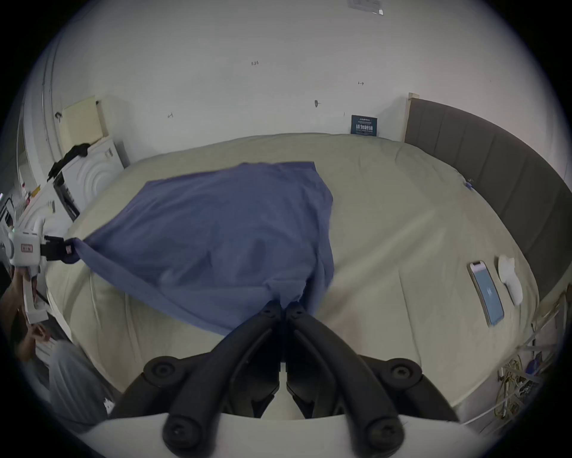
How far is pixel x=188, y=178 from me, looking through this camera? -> About 33 centimeters from the camera.
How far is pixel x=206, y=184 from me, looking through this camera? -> About 30 centimeters from the camera.
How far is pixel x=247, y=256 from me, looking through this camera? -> About 19 centimeters from the camera.
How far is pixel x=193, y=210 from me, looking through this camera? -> About 26 centimeters from the camera.
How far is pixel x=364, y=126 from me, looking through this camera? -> About 87 centimeters from the camera.
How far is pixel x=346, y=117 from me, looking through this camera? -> About 85 centimeters from the camera.
